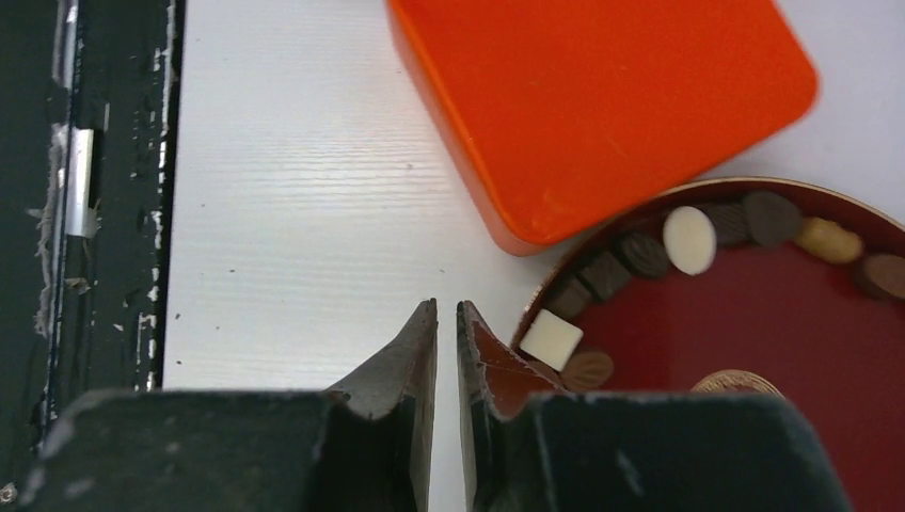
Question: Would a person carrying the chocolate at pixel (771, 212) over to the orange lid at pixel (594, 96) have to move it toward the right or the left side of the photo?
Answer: left

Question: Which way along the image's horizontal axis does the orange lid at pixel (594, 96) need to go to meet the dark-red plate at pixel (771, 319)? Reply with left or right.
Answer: right

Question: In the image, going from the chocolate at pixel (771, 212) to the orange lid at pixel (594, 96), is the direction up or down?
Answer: up

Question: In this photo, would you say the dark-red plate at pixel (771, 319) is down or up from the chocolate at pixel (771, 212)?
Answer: down

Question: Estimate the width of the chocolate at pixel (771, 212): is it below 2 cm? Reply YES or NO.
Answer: NO.

